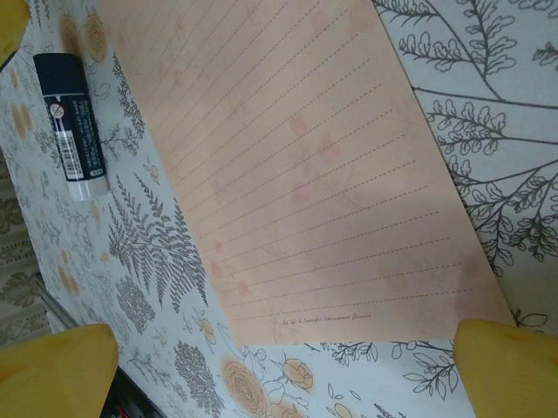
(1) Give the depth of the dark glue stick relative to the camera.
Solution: About 22 cm.
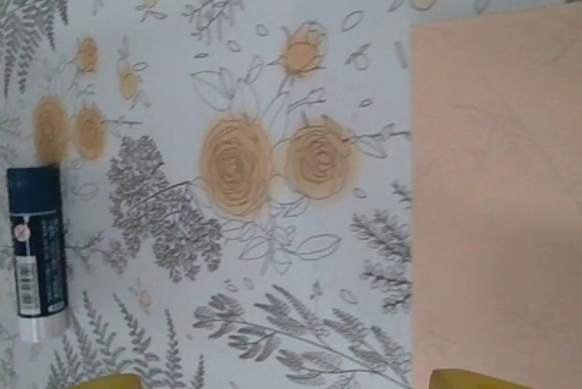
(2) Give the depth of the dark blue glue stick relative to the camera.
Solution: About 30 cm.
